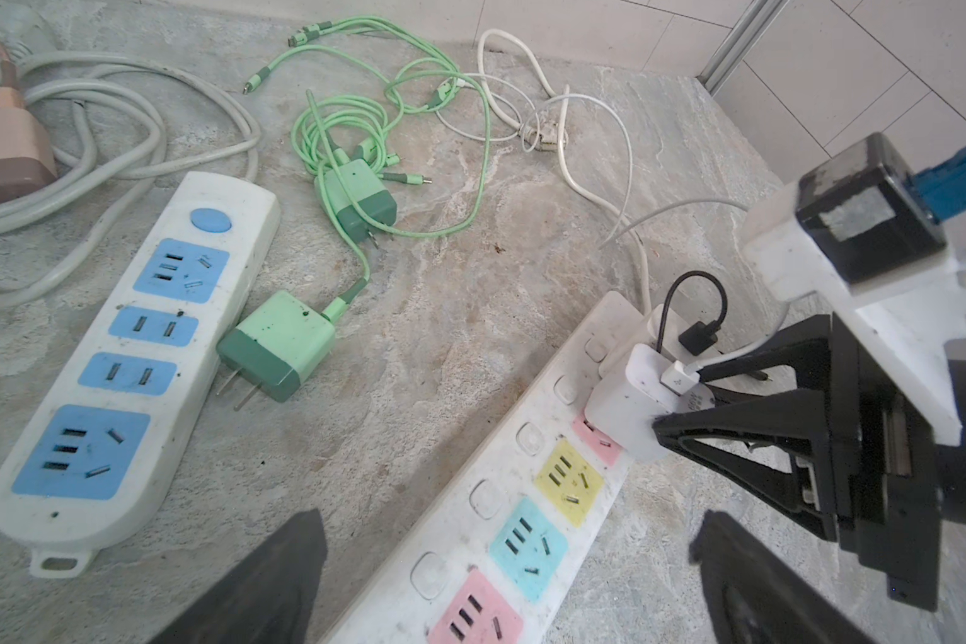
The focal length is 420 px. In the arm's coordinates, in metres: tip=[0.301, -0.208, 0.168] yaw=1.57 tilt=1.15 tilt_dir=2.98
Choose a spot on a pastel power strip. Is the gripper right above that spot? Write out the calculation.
Pastel power strip: pixel (83, 479)
Going straight down, the gripper lands at: (407, 581)
Offset right in the image ~ -0.136 m
Offset up in the image ~ 0.027 m
Image right, in the arm's axes = (cos(yaw), sin(yaw)) = (cos(1.57), sin(1.57)) = (0.001, 1.000)
Image up, in the arm's axes = (-sin(yaw), cos(yaw)) = (-1.000, 0.001)
Move = offset right * image right + offset up * image up = -0.136 * (0.001, 1.000) + 0.027 * (-1.000, 0.001) = (-0.027, -0.136) m
Target = tip + move = (0.301, -0.208) + (-0.027, -0.136) = (0.274, -0.344) m
Length of the move = sqrt((-0.027)**2 + (-0.136)**2) = 0.139 m
Lined up (within 0.02 m)? 0.139 >= 0.02, so no
